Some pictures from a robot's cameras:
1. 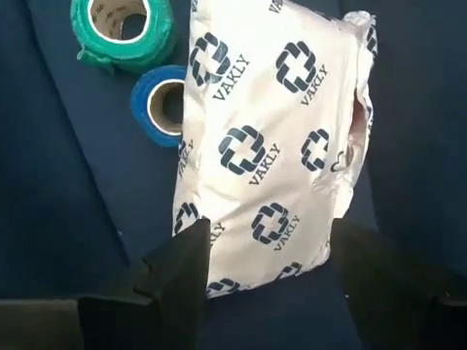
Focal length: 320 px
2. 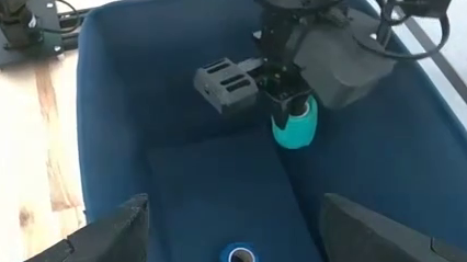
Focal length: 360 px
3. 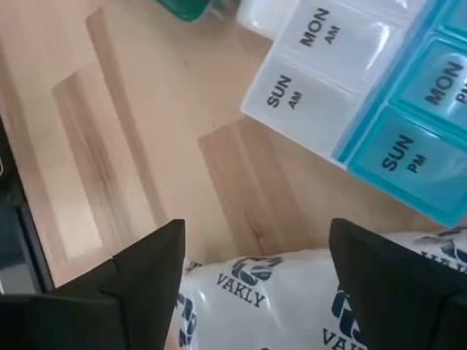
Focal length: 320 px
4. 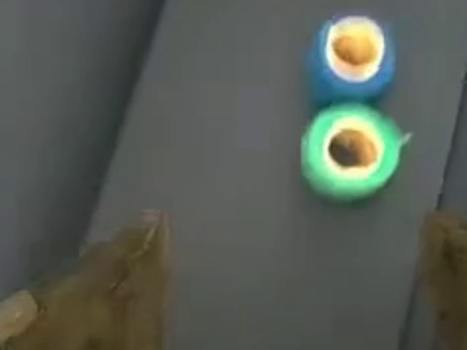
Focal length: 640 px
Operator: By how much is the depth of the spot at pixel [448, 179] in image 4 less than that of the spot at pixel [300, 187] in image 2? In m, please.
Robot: 0.133 meters.
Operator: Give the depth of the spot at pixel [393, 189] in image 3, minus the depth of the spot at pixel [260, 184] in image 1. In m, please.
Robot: -0.050 meters.
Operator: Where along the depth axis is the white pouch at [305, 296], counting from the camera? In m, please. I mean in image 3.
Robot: About 0.124 meters.
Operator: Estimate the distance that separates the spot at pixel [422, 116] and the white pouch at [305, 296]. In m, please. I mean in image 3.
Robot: About 0.077 meters.
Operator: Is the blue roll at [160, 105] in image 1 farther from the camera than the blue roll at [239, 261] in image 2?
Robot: No.
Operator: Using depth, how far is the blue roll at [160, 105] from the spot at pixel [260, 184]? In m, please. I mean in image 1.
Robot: About 0.069 meters.
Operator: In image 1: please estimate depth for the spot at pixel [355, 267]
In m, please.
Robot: About 0.087 meters.
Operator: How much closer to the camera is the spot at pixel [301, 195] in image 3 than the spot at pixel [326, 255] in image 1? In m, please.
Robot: 0.045 meters.
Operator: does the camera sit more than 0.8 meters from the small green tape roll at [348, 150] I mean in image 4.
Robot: No.
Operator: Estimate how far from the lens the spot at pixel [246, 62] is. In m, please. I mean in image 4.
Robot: About 0.392 meters.
